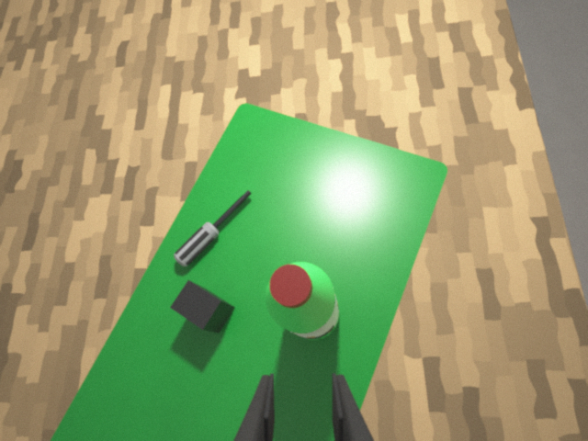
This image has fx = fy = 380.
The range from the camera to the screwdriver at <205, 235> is 45.9 cm.
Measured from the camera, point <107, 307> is 47.0 cm away.
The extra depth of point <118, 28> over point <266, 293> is 31.3 cm.
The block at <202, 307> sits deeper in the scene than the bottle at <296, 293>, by 12.9 cm.
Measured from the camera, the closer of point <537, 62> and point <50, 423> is point <50, 423>.
